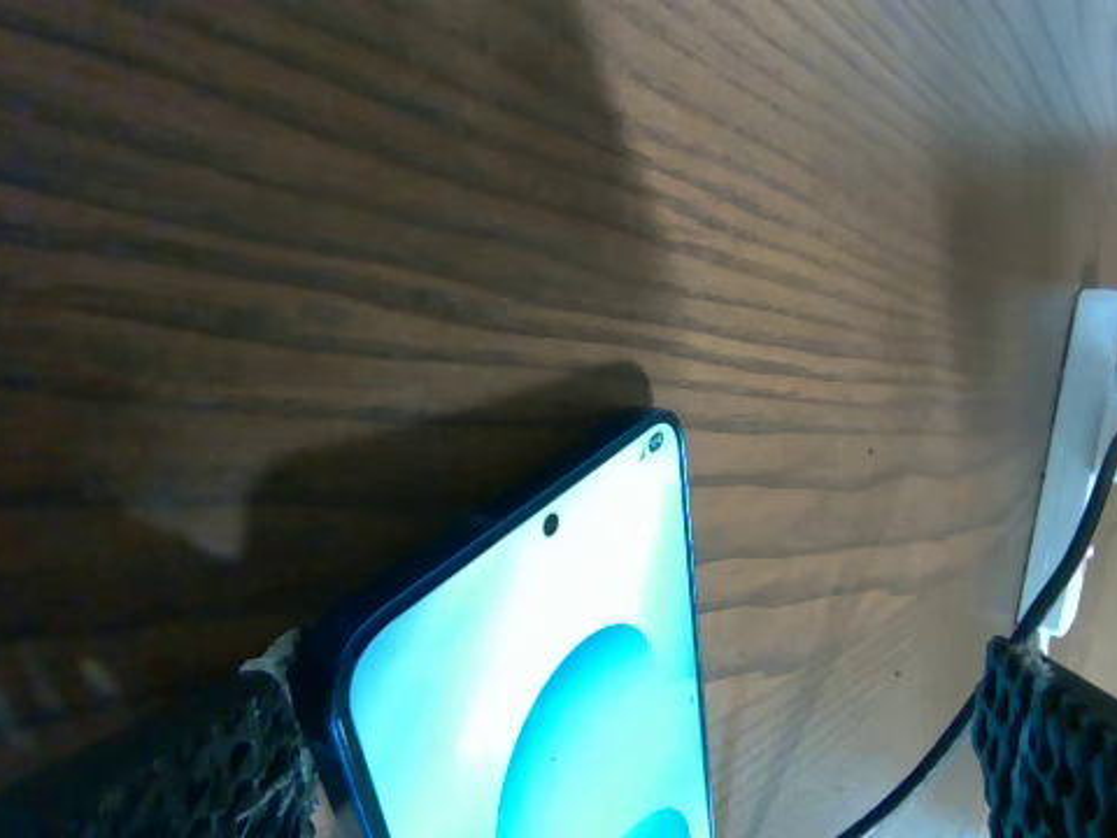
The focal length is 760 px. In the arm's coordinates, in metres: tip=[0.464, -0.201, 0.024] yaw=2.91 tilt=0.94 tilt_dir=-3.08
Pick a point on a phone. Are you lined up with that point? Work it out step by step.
Phone: pixel (520, 694)
Going straight down, the gripper lands at: (534, 632)
Gap right in the picture ≈ -0.003 m
Gap up in the picture ≈ -0.008 m
Picture right, in the arm's axes = (cos(yaw), sin(yaw)) = (cos(2.91), sin(2.91)) = (-0.973, 0.230)
Picture up, in the arm's axes = (-sin(yaw), cos(yaw)) = (-0.230, -0.973)
Move = gap right * picture right + gap up * picture up = -0.003 * (-0.973, 0.230) + (-0.008) * (-0.230, -0.973) = (0.005, 0.007) m
Target = tip + move = (0.464, -0.201) + (0.005, 0.007) = (0.469, -0.194) m
Length of the move = sqrt(0.005^2 + 0.007^2) = 0.009 m
Lined up (within 0.02 m)? 0.009 < 0.02, so yes
